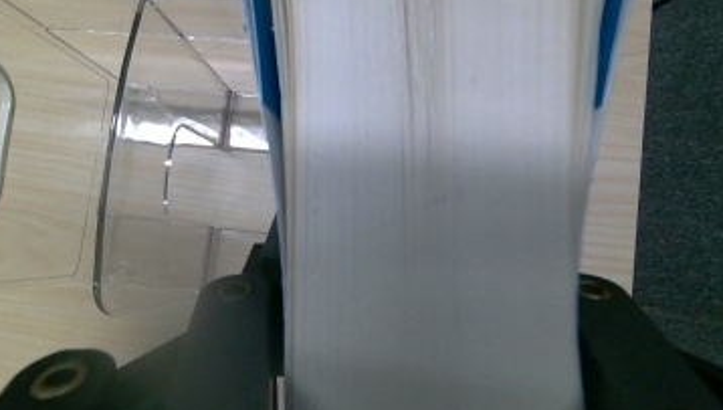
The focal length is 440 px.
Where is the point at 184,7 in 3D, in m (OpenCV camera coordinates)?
(-0.079, -0.088, 0.190)

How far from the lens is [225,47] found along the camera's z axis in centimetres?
31.1

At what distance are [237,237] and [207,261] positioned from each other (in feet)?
0.086

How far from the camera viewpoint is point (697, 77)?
38.66 inches

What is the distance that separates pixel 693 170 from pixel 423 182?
3.758 ft

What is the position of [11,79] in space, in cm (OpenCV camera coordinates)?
(-17.4, -6.2, 20.9)

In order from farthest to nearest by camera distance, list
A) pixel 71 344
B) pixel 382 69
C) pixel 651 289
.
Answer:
pixel 651 289 > pixel 71 344 > pixel 382 69

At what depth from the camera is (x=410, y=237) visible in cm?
6.5

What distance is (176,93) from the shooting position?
22.7 centimetres

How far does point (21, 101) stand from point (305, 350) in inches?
13.99

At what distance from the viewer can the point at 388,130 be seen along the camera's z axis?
0.209 feet

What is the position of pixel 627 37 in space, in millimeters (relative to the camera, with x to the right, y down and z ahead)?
(179, -113, 298)

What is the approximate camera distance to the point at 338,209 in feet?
0.215

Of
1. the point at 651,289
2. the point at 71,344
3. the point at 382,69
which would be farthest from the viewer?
the point at 651,289

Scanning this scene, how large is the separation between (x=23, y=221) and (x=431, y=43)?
0.350 m

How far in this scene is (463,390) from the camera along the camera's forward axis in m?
0.066

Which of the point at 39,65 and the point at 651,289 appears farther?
the point at 651,289

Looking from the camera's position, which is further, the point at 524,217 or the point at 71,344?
the point at 71,344

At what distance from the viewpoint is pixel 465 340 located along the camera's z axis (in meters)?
0.066

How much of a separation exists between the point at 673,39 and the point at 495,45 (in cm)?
120.8

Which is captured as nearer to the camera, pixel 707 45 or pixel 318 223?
pixel 318 223

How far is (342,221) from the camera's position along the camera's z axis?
6.6cm

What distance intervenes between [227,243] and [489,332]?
25.6 centimetres
